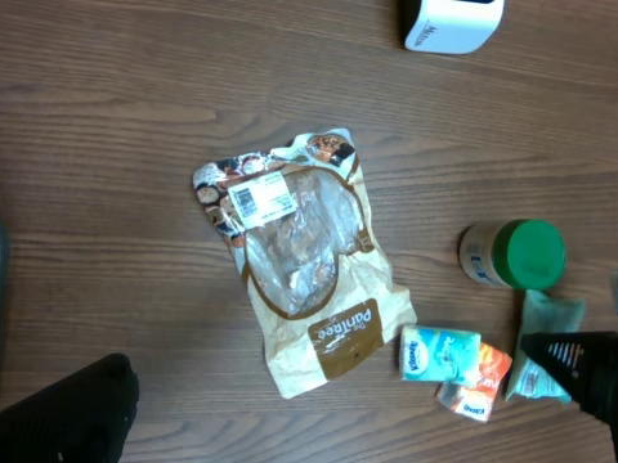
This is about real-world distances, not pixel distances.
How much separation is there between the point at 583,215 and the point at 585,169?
5.7 centimetres

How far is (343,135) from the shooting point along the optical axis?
39.1 cm

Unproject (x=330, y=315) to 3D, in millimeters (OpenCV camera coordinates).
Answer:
(20, 77, 381)

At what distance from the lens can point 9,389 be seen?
14.24 inches

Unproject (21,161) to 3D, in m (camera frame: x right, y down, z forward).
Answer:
(-0.237, -0.058, 0.368)

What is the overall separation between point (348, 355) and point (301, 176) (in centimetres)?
17.4

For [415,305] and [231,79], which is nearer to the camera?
[231,79]

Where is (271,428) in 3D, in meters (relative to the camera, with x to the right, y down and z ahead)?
(-0.035, 0.187, 0.399)

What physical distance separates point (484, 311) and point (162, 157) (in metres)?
0.363

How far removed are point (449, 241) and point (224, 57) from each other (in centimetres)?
29.2

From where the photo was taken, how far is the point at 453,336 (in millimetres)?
391

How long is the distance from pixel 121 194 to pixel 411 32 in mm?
313

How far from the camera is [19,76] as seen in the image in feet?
1.216

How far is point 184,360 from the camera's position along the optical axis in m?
0.387

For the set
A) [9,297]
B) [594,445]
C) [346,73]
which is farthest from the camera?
[594,445]

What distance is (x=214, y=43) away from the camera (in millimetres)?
401

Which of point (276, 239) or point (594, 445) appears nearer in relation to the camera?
point (276, 239)

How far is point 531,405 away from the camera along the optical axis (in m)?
0.452

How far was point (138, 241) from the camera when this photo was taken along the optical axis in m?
0.383

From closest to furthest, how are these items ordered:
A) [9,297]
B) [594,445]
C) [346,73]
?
[9,297] → [346,73] → [594,445]

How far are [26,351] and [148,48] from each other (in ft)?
0.919

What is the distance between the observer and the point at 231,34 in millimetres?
404
